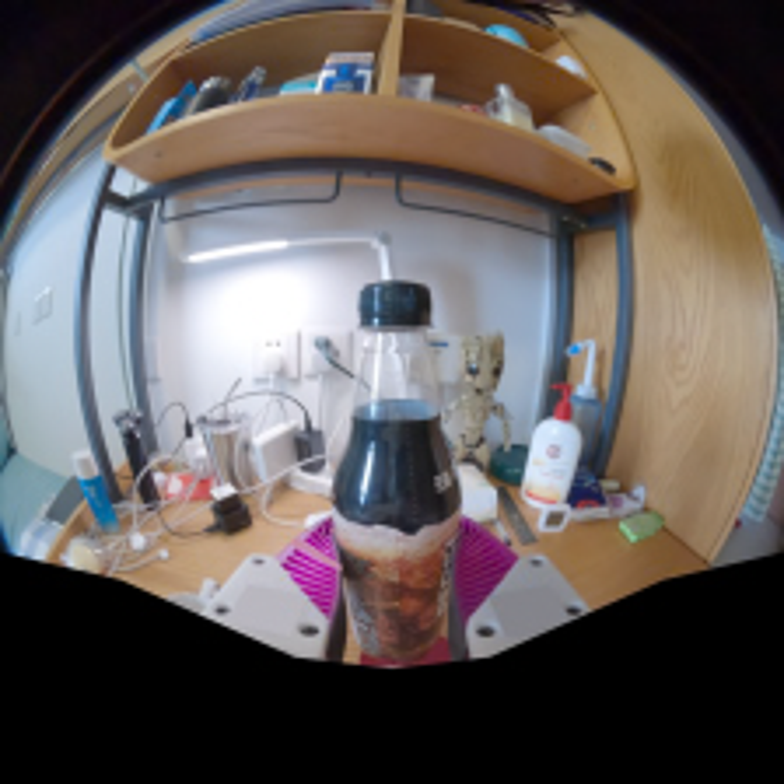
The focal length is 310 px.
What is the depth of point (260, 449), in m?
0.410
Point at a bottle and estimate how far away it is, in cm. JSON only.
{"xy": [397, 488], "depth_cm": 9.4}
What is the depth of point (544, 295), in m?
0.599
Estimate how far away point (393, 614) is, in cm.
10.4
